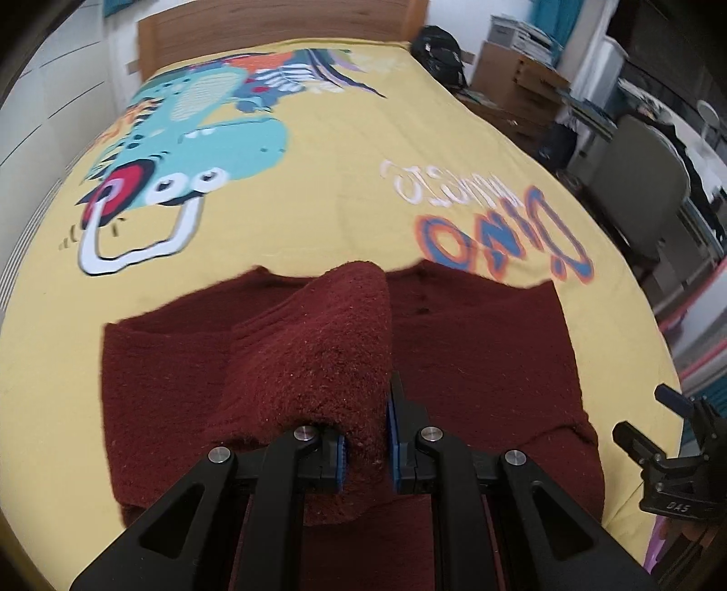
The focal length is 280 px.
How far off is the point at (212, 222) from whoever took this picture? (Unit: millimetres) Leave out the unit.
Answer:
316
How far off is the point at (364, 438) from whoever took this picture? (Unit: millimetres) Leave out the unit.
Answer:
82
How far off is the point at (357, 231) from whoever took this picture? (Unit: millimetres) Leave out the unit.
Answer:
333
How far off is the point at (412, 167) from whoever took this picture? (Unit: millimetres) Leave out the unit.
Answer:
440
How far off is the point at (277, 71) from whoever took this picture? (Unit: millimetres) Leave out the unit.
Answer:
743
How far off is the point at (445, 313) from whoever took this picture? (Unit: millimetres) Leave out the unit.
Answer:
271
